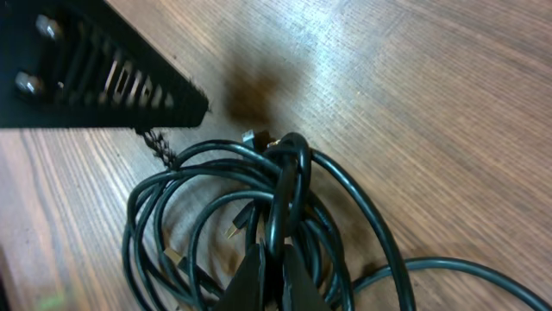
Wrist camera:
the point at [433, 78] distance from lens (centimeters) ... 15
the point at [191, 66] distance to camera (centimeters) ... 23
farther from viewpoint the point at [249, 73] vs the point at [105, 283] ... point at [105, 283]
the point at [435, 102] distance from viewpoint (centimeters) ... 15
